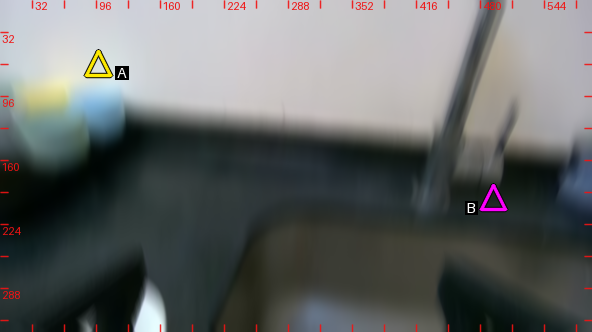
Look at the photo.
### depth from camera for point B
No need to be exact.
Estimated at 16 inches.

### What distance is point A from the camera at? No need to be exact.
It's 20 inches away.

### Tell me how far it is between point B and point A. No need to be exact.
The distance is about 26 inches.

